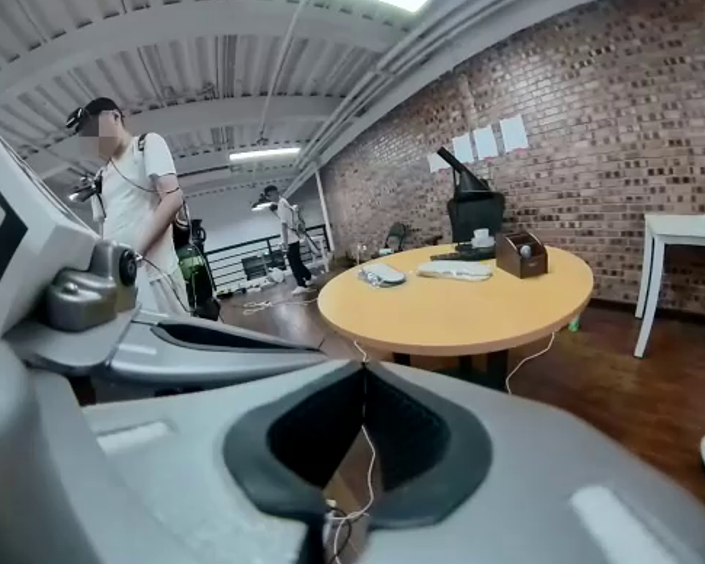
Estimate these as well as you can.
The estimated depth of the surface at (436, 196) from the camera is 233.7 centimeters.
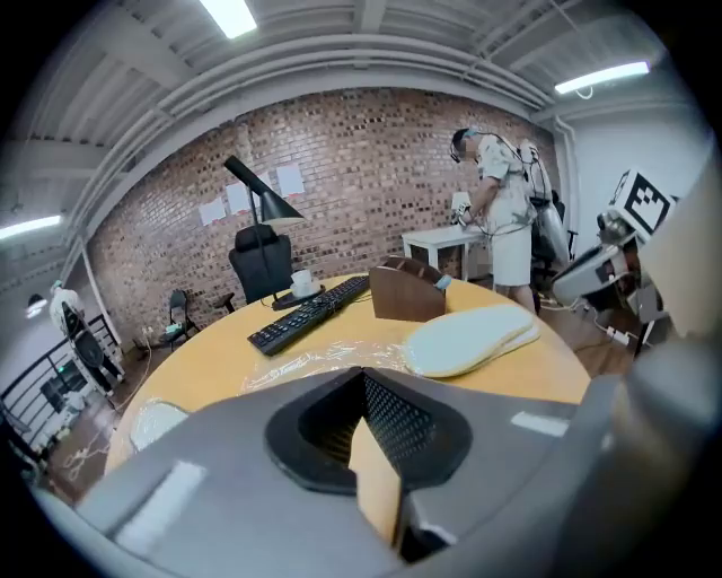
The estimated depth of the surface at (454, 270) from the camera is 194.3 centimeters.
